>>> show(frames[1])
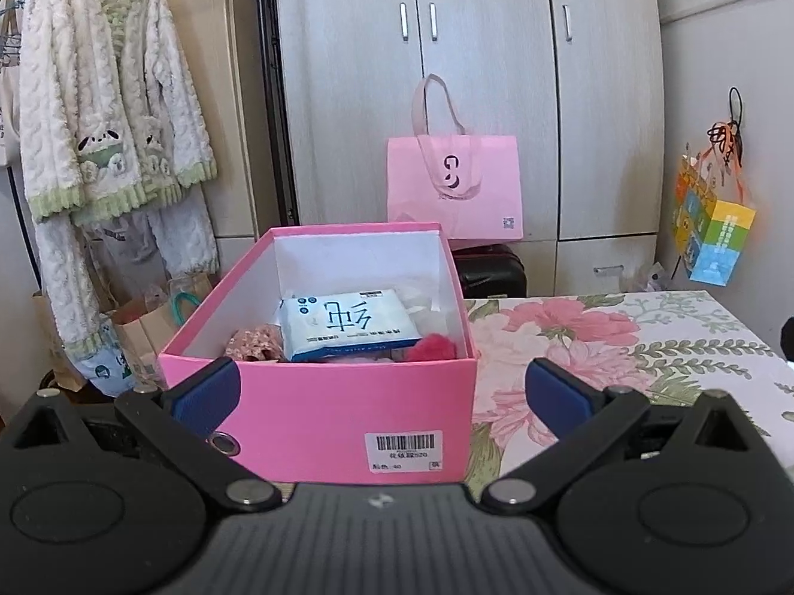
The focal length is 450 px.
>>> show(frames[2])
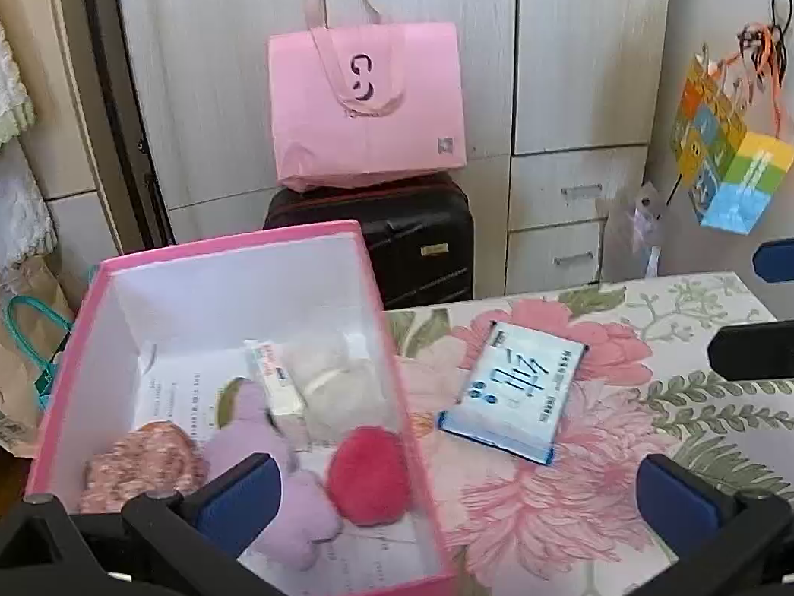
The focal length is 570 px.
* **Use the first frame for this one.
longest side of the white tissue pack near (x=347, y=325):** 11.7 cm.
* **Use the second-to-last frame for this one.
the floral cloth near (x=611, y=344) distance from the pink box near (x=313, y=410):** 33.9 cm.
